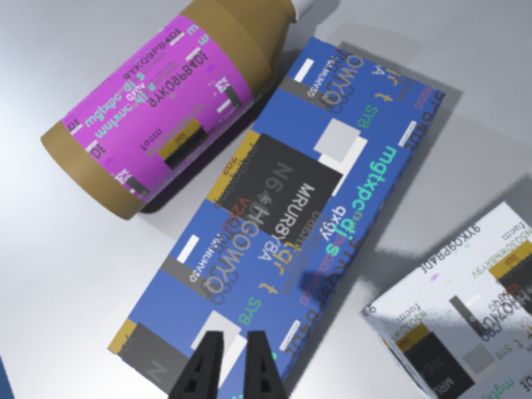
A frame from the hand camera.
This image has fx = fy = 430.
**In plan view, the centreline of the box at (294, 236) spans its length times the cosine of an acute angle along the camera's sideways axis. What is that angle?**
approx. 58 deg

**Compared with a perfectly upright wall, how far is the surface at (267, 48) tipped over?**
approx. 24 deg

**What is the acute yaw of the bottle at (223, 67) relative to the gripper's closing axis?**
approx. 44 deg

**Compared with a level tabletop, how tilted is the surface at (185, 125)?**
approx. 59 deg

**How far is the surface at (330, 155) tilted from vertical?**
approx. 90 deg

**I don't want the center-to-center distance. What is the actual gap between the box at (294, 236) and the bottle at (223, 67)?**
approx. 0.010 m

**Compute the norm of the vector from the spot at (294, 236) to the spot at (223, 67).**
approx. 0.097 m

